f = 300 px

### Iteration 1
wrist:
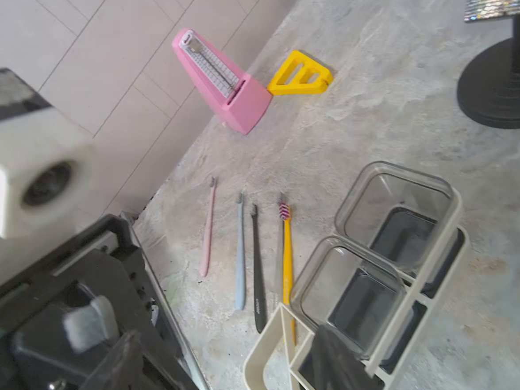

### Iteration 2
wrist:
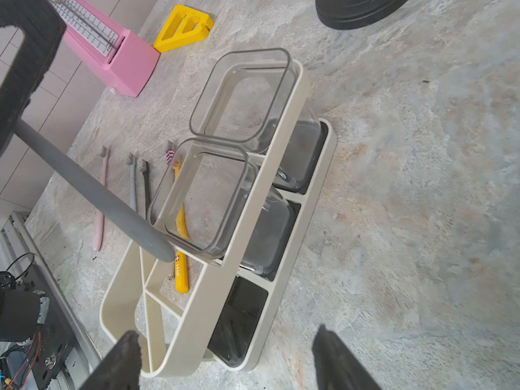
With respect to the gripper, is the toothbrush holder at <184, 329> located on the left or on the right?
left
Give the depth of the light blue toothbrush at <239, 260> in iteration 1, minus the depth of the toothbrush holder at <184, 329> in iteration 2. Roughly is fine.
28 cm
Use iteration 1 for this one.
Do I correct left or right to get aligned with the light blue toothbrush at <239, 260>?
right
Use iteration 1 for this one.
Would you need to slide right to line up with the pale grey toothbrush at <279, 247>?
yes
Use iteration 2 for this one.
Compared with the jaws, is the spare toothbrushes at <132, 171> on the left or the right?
left
